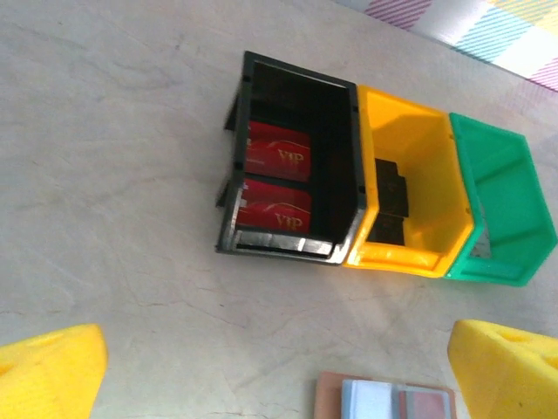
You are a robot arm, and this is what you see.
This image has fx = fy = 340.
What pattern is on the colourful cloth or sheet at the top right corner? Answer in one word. Checkered
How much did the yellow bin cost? The photo can't tell us that.
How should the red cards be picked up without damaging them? Grip gently by the edges, without bending
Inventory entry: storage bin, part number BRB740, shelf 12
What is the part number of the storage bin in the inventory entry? Part number BRB740
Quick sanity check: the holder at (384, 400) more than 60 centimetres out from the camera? No
